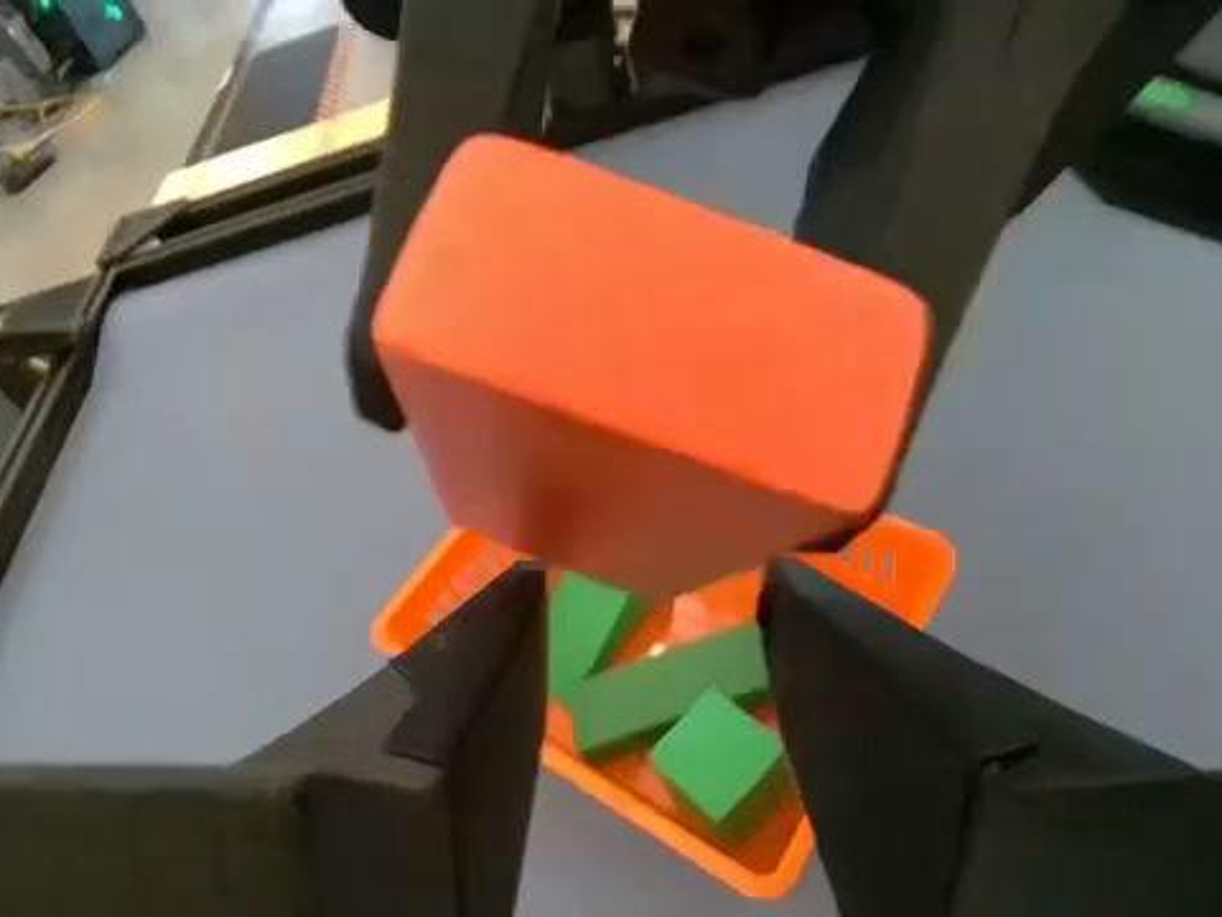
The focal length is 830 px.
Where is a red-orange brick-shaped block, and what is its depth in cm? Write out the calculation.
Pixel: (655, 368)
Edges: (386, 293), (886, 482)
Apparent size = √((886 - 386)² + (482 - 293)²) = 535 px
Actual size ≈ 3.4 cm
Distance from the camera = focal length × actual size / apparent size = 830 × 3.4 / 535 = 5.3 cm
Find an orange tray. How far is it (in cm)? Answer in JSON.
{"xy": [897, 564], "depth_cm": 24.6}
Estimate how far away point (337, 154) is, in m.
0.611
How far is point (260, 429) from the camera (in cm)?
45.3
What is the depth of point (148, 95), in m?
3.439
